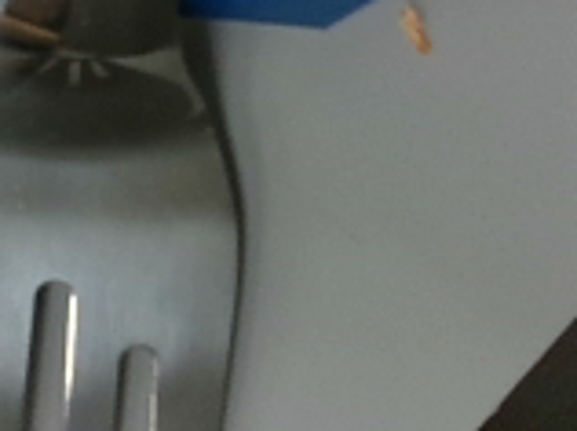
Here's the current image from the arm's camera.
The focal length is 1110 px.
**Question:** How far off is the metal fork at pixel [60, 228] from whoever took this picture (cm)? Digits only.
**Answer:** 12.4

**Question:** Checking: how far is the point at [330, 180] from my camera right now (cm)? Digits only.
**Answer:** 13.5

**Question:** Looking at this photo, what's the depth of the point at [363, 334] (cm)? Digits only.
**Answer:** 14.2

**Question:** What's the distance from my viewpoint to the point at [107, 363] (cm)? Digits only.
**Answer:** 13.2

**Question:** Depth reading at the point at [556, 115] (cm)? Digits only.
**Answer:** 13.9

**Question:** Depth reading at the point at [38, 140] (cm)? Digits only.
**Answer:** 12.0

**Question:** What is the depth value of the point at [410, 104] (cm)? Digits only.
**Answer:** 13.4

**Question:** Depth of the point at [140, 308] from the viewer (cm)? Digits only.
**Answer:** 13.0

